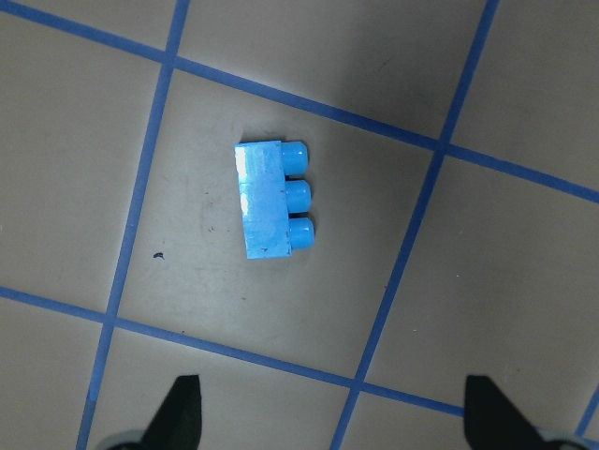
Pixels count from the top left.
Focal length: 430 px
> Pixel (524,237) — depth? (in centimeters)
39.8 centimeters.
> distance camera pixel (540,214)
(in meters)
0.394 meters.
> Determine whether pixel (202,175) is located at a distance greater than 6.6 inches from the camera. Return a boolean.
True
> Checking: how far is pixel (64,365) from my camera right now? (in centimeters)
40.3 centimeters.
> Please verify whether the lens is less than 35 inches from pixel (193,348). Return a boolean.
True
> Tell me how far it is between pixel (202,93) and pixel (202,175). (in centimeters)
6.8 centimeters.
